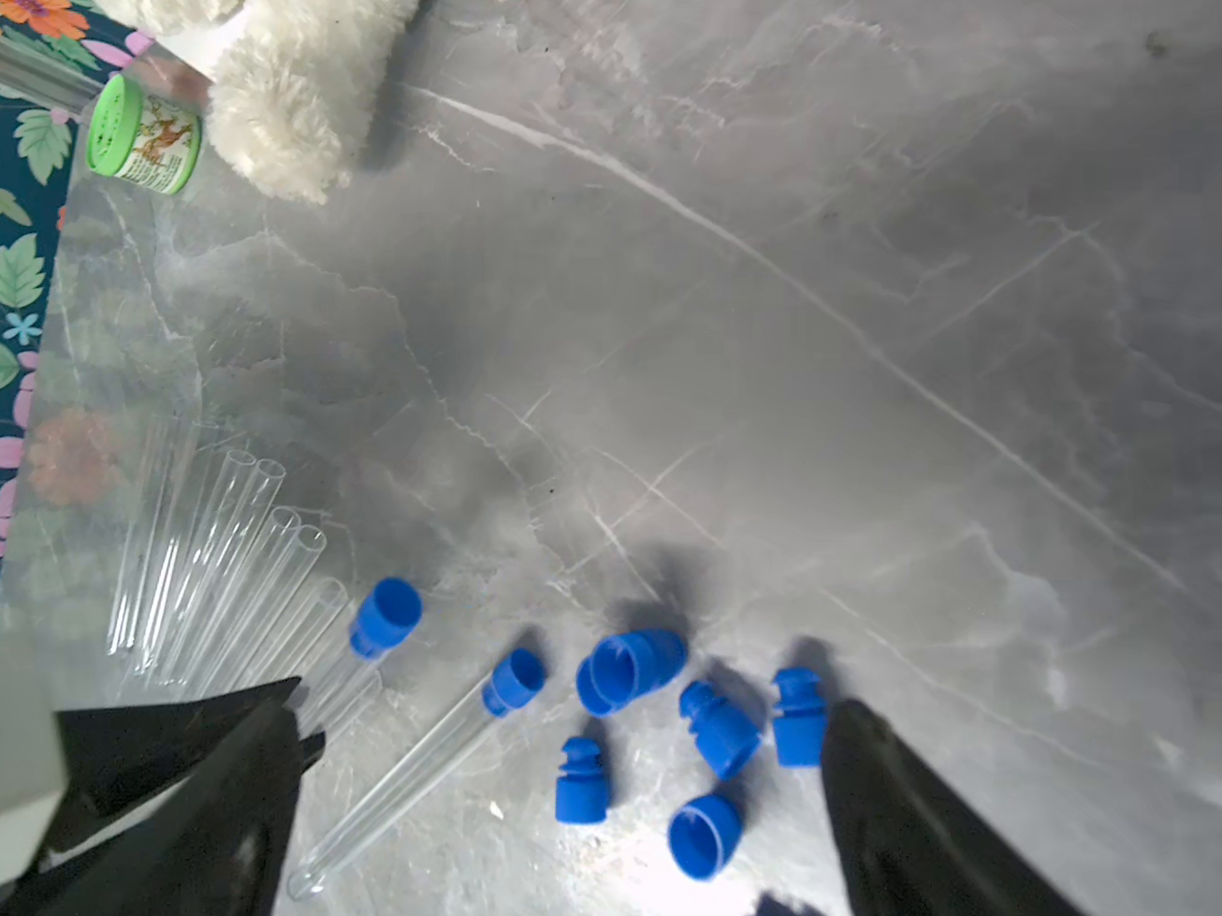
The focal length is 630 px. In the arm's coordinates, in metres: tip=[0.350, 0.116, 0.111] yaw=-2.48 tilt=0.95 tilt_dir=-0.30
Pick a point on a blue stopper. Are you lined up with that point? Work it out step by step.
Blue stopper: at (729, 737)
Going straight down, the gripper lands at: (777, 663)
Offset right in the image ≈ -0.010 m
Offset up in the image ≈ -0.016 m
Image right, in the arm's axes = (cos(yaw), sin(yaw)) = (cos(-2.48), sin(-2.48)) = (-0.789, -0.614)
Image up, in the arm's axes = (-sin(yaw), cos(yaw)) = (0.614, -0.789)
Move = offset right * image right + offset up * image up = -0.010 * (-0.789, -0.614) + (-0.016) * (0.614, -0.789) = (-0.002, 0.019) m
New position = tip + move = (0.350, 0.116) + (-0.002, 0.019) = (0.348, 0.135) m
Length of the move = sqrt((-0.002)^2 + 0.019^2) = 0.019 m
Lined up (within 0.02 m)? 0.019 < 0.02, so yes
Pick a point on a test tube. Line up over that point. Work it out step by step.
Test tube: at (510, 687)
Going straight down, the gripper lands at: (777, 663)
Offset right in the image ≈ -0.085 m
Offset up in the image ≈ -0.013 m
Image right, in the arm's axes = (cos(yaw), sin(yaw)) = (cos(-2.48), sin(-2.48)) = (-0.789, -0.614)
Image up, in the arm's axes = (-sin(yaw), cos(yaw)) = (0.614, -0.789)
Move = offset right * image right + offset up * image up = -0.085 * (-0.789, -0.614) + (-0.013) * (0.614, -0.789) = (0.059, 0.062) m
New position = tip + move = (0.350, 0.116) + (0.059, 0.062) = (0.409, 0.178) m
Length of the move = sqrt(0.059^2 + 0.062^2) = 0.086 m
Lined up before the move (within 0.02 m)? 0.086 >= 0.02, so no
